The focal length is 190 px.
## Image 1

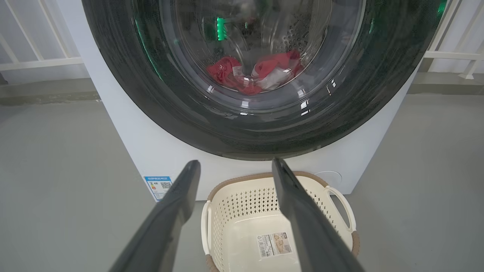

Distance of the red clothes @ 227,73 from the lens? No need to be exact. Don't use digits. Three hundred eighty-nine millimetres
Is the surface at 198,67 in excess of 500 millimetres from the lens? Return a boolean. False
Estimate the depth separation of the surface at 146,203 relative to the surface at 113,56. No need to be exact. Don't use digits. Two hundred seventy-three millimetres
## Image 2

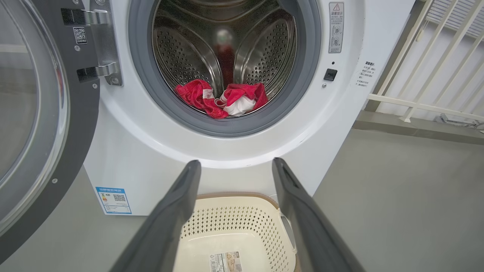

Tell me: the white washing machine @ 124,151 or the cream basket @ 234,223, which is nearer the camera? The white washing machine
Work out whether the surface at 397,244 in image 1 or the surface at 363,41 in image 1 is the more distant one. The surface at 397,244 in image 1
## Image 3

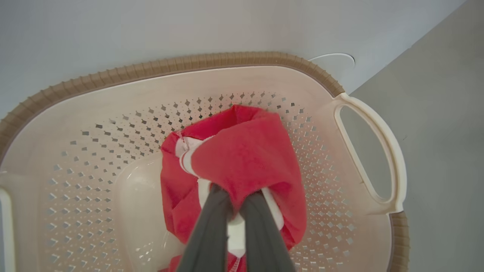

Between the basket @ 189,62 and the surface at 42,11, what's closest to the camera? The surface at 42,11
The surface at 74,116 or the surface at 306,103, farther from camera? The surface at 306,103
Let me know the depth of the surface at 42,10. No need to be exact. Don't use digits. Eighty-six millimetres
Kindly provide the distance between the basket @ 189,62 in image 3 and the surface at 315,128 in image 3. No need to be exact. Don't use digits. One hundred thirty-five millimetres
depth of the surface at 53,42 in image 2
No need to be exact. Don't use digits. One hundred eighty-six millimetres
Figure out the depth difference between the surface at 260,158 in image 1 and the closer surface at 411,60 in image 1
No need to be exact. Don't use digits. One hundred thirteen millimetres
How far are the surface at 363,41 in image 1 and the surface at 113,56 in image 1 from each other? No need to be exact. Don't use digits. Three hundred fifty-four millimetres
